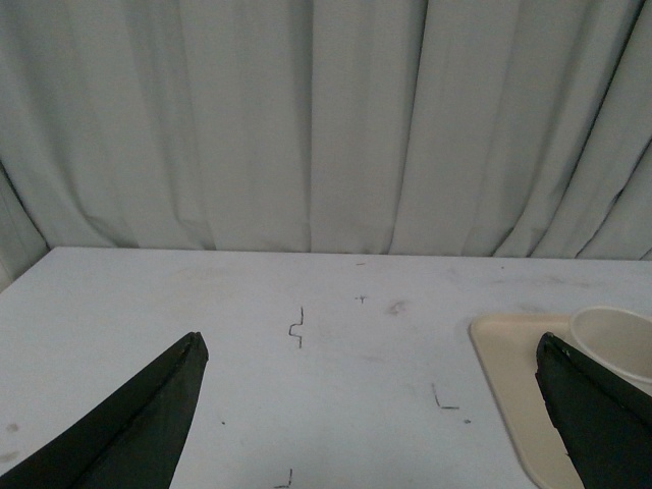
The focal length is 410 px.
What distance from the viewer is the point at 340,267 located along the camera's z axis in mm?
589

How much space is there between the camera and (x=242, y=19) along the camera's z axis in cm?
41.9

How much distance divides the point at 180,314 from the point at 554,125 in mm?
506

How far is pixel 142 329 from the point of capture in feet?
1.557

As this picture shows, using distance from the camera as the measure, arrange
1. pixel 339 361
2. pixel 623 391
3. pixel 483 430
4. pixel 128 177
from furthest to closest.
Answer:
pixel 128 177, pixel 339 361, pixel 483 430, pixel 623 391

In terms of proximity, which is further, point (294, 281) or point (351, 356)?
point (294, 281)

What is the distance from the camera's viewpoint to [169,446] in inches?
3.29

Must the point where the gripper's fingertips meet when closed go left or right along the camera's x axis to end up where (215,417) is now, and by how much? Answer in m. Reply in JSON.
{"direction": "left", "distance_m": 0.111}

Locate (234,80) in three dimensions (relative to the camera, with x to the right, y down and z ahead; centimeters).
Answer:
(-10.2, -19.0, 45.4)

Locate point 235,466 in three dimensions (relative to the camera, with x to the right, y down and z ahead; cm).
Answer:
(-7.4, 17.8, 33.4)

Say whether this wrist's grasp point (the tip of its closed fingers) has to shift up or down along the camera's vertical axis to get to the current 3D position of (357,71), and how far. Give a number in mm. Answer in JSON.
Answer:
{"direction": "up", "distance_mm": 216}

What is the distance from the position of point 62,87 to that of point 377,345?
1.546ft

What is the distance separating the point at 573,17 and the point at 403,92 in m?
0.189

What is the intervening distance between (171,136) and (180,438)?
1.567 feet

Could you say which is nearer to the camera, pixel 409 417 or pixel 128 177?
pixel 409 417

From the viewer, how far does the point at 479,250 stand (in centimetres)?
61.0

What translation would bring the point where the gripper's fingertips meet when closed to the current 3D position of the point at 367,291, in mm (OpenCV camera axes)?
(46, 33, 438)

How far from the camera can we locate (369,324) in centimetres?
48.7

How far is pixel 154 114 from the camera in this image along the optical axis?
1.576ft

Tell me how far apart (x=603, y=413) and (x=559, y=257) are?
0.619m

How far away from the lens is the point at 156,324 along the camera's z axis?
1.579ft

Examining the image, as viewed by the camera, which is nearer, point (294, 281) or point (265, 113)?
point (265, 113)

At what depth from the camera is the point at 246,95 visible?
46.3 cm

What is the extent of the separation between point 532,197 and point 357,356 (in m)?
0.318

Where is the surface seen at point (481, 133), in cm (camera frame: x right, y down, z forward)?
(18.7, -14.0, 48.6)

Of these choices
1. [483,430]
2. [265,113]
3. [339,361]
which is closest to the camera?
[483,430]

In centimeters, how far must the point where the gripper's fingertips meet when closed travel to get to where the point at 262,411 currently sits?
31.4
